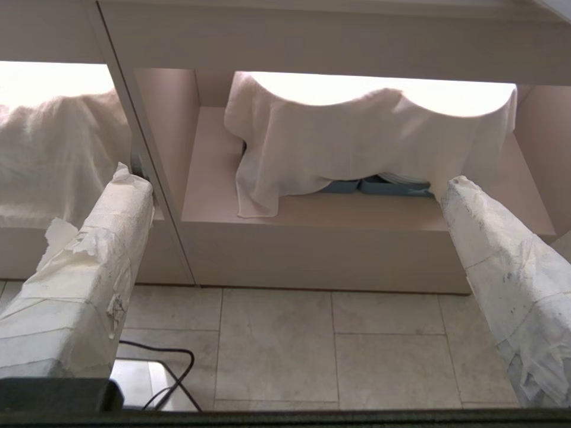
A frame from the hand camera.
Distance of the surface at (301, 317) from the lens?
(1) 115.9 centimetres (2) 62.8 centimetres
(1)
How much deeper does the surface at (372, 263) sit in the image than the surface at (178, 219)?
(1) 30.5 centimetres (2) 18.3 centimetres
(2)
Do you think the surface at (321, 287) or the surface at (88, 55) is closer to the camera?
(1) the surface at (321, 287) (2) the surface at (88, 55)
(2)
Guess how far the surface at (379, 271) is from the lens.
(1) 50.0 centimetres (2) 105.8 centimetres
(2)
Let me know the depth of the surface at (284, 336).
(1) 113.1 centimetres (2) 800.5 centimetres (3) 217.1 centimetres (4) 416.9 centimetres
(1)
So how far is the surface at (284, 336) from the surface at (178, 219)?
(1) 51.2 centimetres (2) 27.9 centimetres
(1)
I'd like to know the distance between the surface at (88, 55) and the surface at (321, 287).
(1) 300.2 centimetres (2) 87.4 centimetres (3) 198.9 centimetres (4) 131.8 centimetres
(2)
